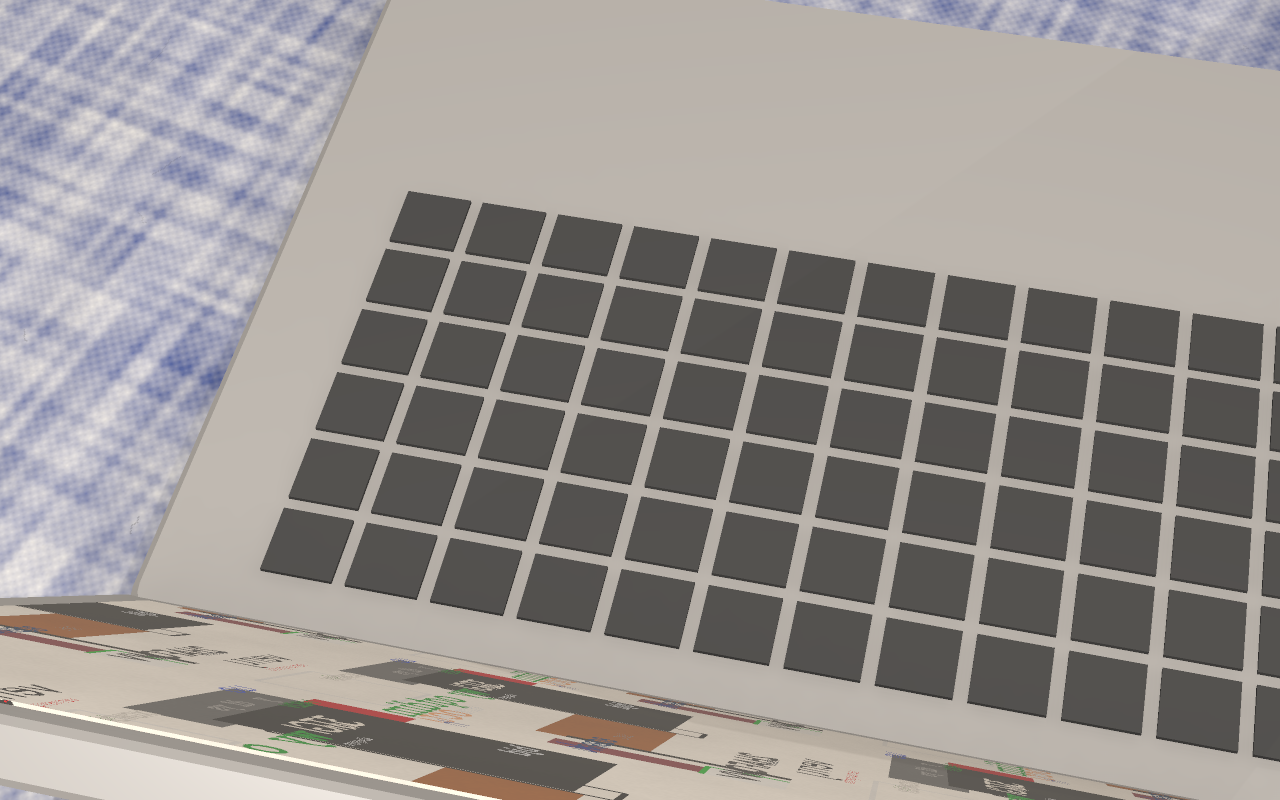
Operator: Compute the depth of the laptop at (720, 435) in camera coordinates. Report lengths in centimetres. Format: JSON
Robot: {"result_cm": 45.6}
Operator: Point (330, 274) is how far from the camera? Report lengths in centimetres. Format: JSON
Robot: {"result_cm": 48.6}
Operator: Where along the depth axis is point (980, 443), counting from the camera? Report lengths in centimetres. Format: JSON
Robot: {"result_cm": 45.1}
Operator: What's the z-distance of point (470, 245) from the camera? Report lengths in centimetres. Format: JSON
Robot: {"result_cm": 48.9}
